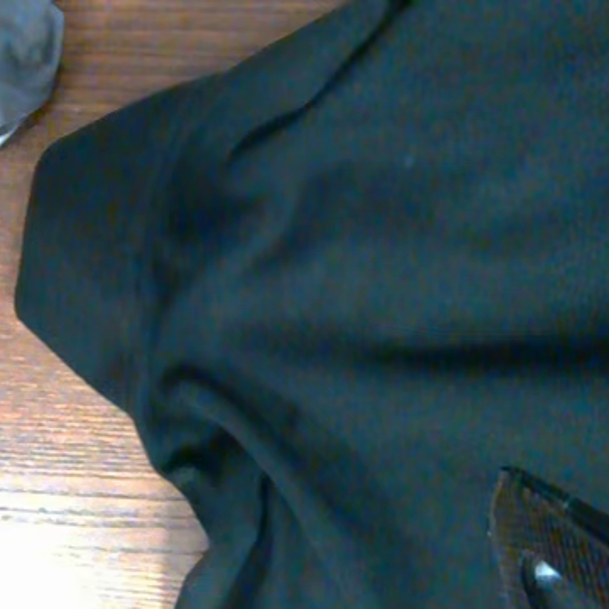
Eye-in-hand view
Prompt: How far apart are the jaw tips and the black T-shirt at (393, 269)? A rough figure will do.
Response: 13 centimeters

